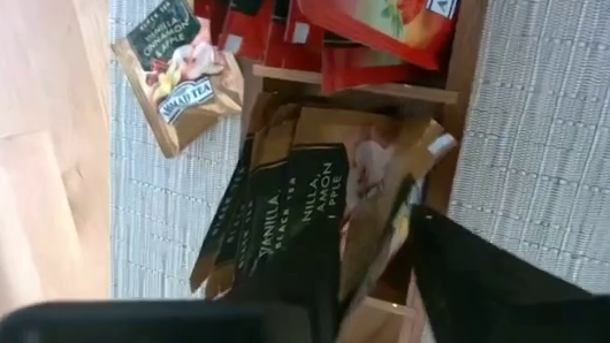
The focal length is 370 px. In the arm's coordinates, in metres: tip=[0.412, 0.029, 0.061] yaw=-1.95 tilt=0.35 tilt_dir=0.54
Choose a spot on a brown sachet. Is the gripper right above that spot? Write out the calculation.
Brown sachet: at (367, 188)
Where the gripper would land: (399, 172)
Offset right in the image ≈ 0.000 m
Offset up in the image ≈ 0.010 m (as if seen from straight overhead; perspective puts the point's pixel below the landing spot)
Image right, in the arm's axes = (cos(yaw), sin(yaw)) = (cos(-1.95), sin(-1.95)) = (-0.370, -0.929)
Image up, in the arm's axes = (-sin(yaw), cos(yaw)) = (0.929, -0.370)
Move = offset right × image right + offset up × image up = 0.000 × (-0.370, -0.929) + 0.010 × (0.929, -0.370) = (0.009, -0.004) m
New position = tip + move = (0.412, 0.029) + (0.009, -0.004) = (0.421, 0.025) m
Length of the move = √(0.009² + (-0.004)²) = 0.010 m
Lined up (within 0.02 m)? 0.010 < 0.02, so yes
